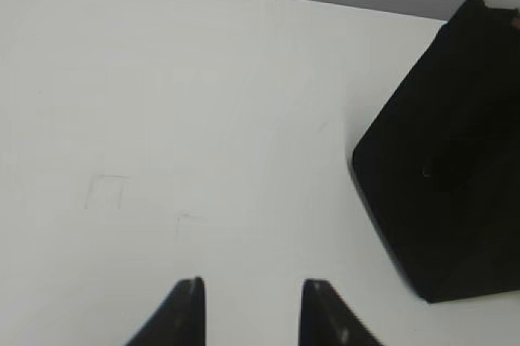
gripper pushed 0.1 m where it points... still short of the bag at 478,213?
yes

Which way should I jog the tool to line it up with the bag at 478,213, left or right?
right

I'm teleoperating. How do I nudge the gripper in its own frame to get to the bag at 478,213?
right by 0.152 m, down by 0.075 m, forward by 0.224 m

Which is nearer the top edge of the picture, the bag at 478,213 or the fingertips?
the bag at 478,213

